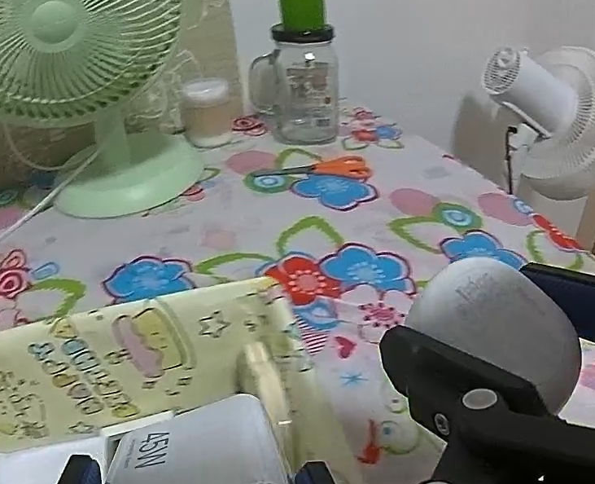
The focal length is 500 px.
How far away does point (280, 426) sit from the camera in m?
0.196

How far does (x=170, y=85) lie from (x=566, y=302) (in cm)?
58.6

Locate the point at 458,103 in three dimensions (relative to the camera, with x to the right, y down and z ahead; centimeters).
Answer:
(31.5, -27.1, 90.9)

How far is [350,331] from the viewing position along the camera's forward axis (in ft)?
1.140

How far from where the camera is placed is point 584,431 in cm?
7.0

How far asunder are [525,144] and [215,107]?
539 mm

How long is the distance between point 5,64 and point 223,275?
0.821 feet

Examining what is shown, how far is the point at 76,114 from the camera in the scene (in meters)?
0.401

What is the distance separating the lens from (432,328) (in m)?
0.128

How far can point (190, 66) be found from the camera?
62.3 centimetres

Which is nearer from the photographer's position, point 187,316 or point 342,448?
point 342,448

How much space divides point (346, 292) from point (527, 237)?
208 mm

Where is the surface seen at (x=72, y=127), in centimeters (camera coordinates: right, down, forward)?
(-27.4, -15.4, 57.6)

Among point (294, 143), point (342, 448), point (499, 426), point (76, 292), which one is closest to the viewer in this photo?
point (499, 426)

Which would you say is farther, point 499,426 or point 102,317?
point 102,317

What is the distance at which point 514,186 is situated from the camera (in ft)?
2.744

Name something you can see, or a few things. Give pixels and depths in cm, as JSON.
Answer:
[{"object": "yellow fabric box", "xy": [58, 357], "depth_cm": 21.8}]

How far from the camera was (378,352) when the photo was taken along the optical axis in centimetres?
33.3
